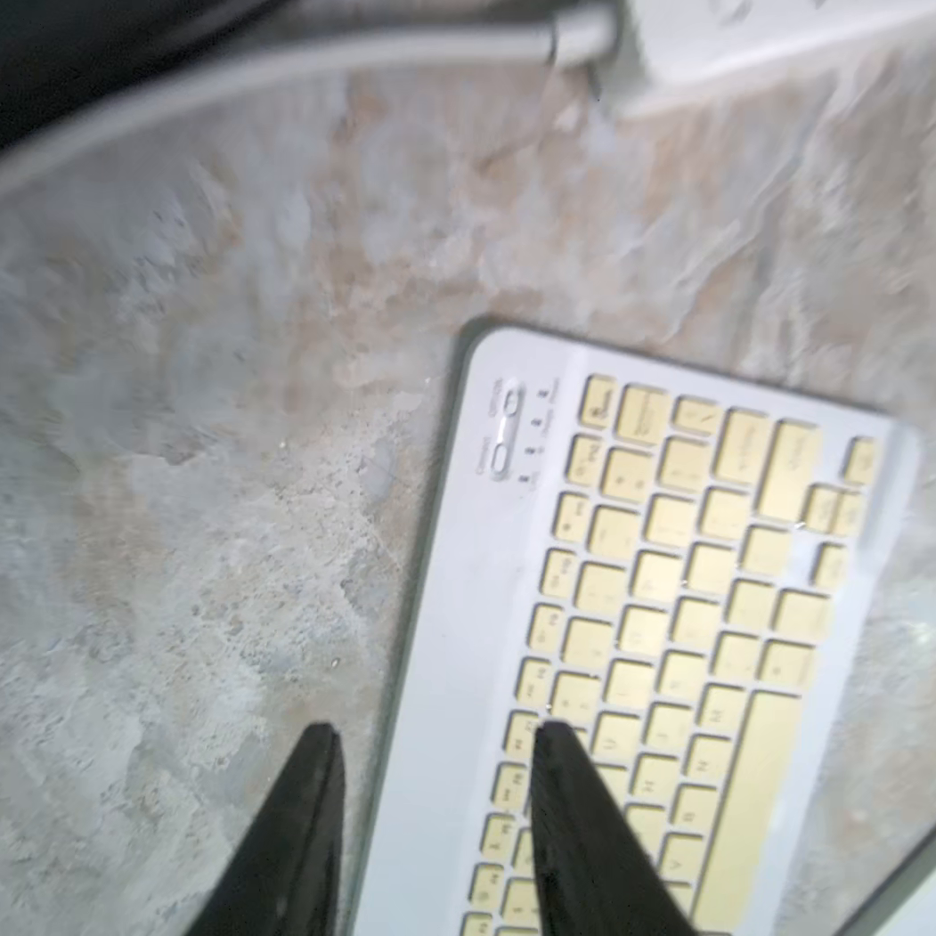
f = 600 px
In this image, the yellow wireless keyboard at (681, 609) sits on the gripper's right.
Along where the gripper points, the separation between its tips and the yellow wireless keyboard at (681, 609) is 0.087m.
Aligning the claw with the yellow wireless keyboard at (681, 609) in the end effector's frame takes 0.082m to the right and 0.056m down.
